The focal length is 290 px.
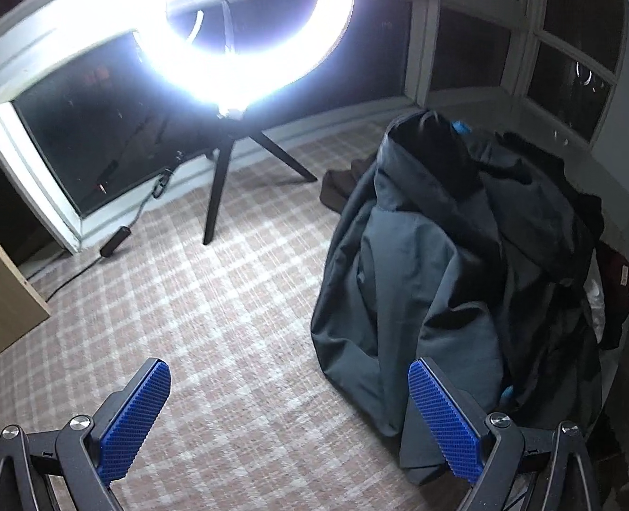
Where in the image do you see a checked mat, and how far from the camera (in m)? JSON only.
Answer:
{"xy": [218, 312], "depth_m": 0.340}

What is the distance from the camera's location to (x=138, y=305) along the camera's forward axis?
344mm

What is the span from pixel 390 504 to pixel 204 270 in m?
0.370

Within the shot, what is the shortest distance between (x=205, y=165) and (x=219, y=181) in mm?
164

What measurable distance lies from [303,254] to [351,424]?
0.739ft

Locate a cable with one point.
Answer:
(117,240)

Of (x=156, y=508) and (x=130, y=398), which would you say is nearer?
(x=130, y=398)

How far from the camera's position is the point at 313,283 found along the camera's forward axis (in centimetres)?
36.6

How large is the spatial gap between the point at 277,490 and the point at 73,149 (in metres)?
0.570

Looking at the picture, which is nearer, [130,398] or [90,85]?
[130,398]

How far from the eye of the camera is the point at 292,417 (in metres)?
0.267

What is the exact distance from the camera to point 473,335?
0.205 m

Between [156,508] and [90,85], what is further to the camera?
[90,85]

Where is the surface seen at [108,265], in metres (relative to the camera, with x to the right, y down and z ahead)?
(-0.333, 0.011, 0.386)

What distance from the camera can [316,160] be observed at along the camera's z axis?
52.6 centimetres

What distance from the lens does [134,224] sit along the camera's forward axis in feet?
1.433

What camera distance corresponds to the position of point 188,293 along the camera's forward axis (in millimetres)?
356

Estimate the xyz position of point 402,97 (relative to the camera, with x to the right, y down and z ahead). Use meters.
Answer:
(0.247, -0.436, 0.693)

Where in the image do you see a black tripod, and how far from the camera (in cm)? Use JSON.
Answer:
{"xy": [220, 173], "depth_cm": 37.6}

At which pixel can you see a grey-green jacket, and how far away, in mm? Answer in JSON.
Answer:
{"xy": [417, 266], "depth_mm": 254}

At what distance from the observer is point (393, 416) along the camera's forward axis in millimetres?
228
